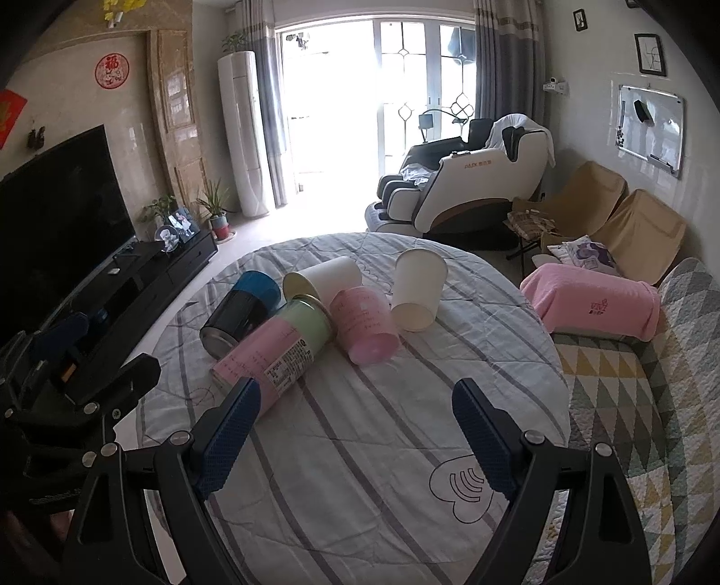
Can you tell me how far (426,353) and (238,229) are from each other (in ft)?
7.99

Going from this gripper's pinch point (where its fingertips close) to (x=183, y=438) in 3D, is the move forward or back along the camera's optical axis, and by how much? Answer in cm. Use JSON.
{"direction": "back", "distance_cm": 6.3}

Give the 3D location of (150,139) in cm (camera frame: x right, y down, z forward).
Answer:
(-150.0, -124.2, 133.2)

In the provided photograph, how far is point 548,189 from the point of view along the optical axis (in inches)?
73.54

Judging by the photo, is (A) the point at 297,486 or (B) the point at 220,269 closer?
(A) the point at 297,486

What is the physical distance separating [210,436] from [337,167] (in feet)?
10.68

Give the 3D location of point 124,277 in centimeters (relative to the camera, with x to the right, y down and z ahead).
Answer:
(-128.6, -17.5, 115.2)

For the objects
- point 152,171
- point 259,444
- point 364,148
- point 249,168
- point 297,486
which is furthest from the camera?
point 364,148

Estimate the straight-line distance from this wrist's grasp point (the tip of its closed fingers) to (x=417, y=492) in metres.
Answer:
0.14

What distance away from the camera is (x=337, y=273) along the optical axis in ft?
1.11

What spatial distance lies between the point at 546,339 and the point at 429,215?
1476mm

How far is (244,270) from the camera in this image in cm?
44.8

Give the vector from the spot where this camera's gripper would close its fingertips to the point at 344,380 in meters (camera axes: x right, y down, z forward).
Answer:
(-0.011, 0.037, 0.152)

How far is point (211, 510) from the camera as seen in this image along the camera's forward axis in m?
0.17

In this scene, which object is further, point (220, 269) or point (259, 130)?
point (259, 130)

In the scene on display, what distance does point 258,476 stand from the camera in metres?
0.20

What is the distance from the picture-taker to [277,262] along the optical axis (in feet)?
1.50

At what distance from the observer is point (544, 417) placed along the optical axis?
0.22m

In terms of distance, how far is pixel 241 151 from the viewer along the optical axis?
209.6 cm

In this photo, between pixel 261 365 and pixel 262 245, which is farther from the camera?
pixel 262 245

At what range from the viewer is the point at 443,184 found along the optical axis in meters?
1.45

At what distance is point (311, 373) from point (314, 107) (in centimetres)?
315.8

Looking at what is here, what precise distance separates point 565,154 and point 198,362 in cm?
258.5

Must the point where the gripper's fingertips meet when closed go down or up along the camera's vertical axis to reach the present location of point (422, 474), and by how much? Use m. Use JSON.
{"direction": "down", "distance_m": 0.103}

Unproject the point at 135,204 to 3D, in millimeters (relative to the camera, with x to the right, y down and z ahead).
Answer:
(-1538, -735, 1394)

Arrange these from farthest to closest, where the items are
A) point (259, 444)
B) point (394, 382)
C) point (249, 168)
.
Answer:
point (249, 168)
point (394, 382)
point (259, 444)

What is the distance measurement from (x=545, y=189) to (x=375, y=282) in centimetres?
250.2
